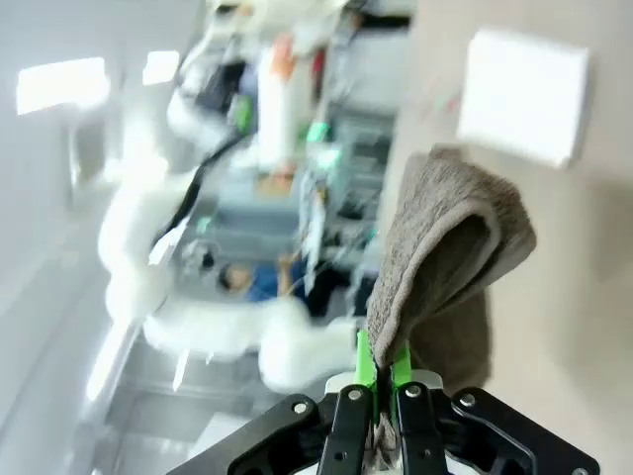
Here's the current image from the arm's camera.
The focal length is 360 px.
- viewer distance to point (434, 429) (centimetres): 8.2
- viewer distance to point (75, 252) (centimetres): 231.1
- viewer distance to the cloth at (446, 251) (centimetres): 12.1
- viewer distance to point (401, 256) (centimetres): 12.0
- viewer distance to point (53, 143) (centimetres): 189.6
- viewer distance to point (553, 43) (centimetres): 25.5
